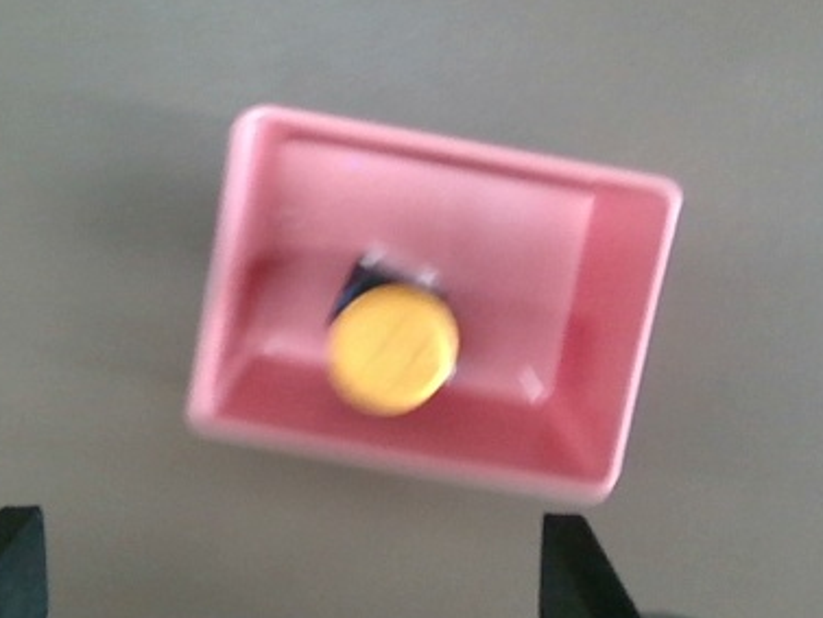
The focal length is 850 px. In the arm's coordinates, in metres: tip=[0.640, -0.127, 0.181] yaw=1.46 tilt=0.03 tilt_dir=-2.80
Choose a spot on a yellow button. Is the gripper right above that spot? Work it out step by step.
Yellow button: at (391, 343)
Going straight down, the gripper lands at: (332, 332)
Gap right in the image ≈ 0.021 m
Gap up in the image ≈ 0.014 m
Image right, in the arm's axes = (cos(yaw), sin(yaw)) = (cos(1.46), sin(1.46)) = (0.111, 0.994)
Image up, in the arm's axes = (-sin(yaw), cos(yaw)) = (-0.994, 0.111)
Move = gap right × image right + gap up × image up = 0.021 × (0.111, 0.994) + 0.014 × (-0.994, 0.111) = (-0.012, 0.022) m
New position = tip + move = (0.640, -0.127) + (-0.012, 0.022) = (0.628, -0.105) m
Length of the move = √((-0.012)² + 0.022²) = 0.025 m
Lined up (within 0.02 m)? 0.025 ≥ 0.02, so no
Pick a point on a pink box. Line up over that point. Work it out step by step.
Pink box: at (542, 250)
Going straight down, the gripper lands at: (332, 332)
Gap right in the image ≈ 0.085 m
Gap up in the image ≈ 0.033 m
Image right, in the arm's axes = (cos(yaw), sin(yaw)) = (cos(1.46), sin(1.46)) = (0.111, 0.994)
Image up, in the arm's axes = (-sin(yaw), cos(yaw)) = (-0.994, 0.111)
Move = gap right × image right + gap up × image up = 0.085 × (0.111, 0.994) + 0.033 × (-0.994, 0.111) = (-0.023, 0.088) m
New position = tip + move = (0.640, -0.127) + (-0.023, 0.088) = (0.617, -0.039) m
Length of the move = √((-0.023)² + 0.088²) = 0.091 m
Already lined up (within 0.02 m)? 0.091 ≥ 0.02, so no
